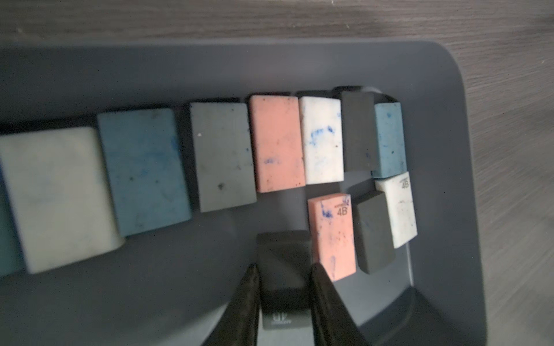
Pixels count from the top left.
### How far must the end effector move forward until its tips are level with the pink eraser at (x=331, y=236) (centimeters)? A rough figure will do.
Estimated 2 cm.

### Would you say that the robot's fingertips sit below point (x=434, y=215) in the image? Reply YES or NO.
YES.

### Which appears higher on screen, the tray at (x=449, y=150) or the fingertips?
The tray at (x=449, y=150) is higher in the photo.

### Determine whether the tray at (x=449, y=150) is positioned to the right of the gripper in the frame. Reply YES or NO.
YES

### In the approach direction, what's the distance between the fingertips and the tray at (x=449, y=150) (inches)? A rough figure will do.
Still 2 in.

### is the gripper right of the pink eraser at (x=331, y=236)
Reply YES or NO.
NO

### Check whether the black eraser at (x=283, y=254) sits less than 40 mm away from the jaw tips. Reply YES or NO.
YES

